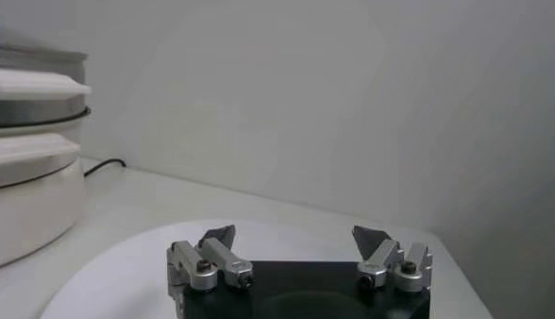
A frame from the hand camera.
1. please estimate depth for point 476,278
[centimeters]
58.1
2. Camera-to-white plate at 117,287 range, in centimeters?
29.7
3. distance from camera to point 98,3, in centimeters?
59.2
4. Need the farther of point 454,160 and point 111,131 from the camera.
point 111,131
